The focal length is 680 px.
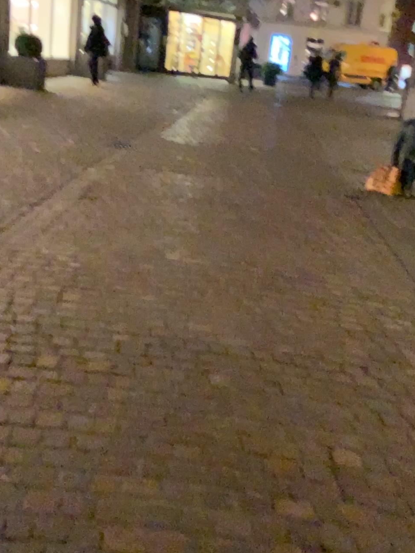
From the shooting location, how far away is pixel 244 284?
4055 millimetres

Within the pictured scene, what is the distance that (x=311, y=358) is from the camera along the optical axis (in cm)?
314

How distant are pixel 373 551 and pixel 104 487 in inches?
31.4

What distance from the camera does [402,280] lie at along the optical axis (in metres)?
4.68

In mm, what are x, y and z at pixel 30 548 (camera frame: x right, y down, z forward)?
(-456, 703, 1740)

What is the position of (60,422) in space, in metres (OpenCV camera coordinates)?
(-0.51, 0.50, 2.33)

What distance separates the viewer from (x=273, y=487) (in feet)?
6.98

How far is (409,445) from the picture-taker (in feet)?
8.25

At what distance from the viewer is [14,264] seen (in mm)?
3939

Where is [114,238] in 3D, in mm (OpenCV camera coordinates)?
(-628, -256, 4626)

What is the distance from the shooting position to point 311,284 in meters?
4.26

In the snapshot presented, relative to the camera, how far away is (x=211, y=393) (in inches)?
105

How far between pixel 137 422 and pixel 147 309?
1127mm

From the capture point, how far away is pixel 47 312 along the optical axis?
3279 millimetres

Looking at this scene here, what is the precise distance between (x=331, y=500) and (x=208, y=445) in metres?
0.45
